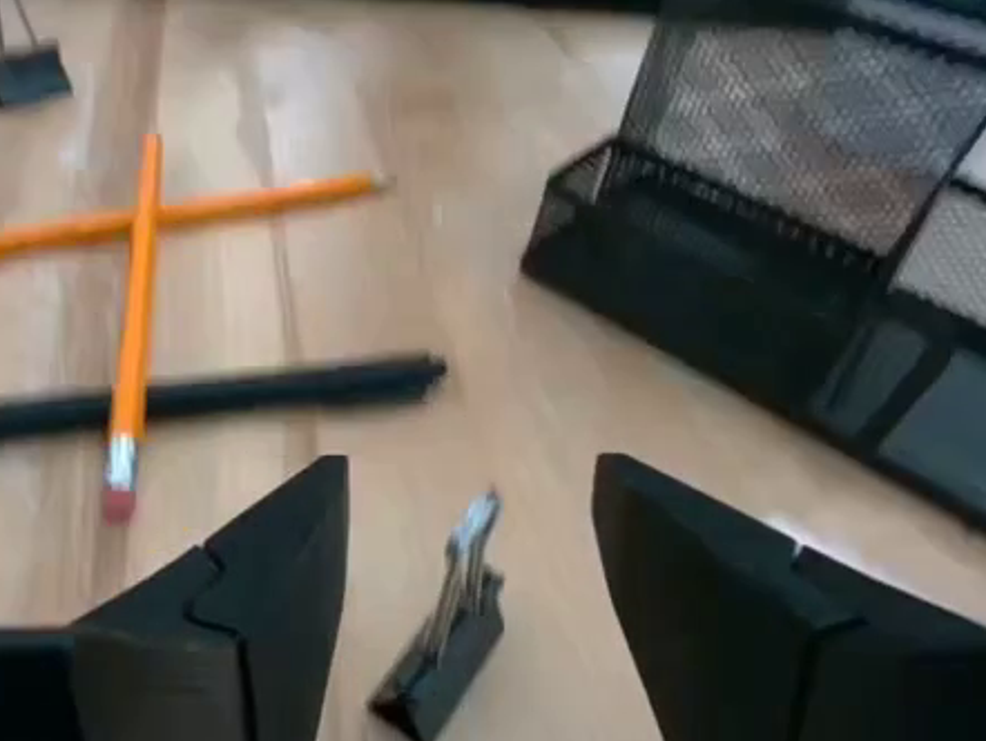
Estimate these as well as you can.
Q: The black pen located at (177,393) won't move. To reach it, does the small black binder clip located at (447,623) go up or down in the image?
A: up
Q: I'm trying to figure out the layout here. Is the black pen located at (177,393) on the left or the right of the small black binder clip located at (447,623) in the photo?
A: left
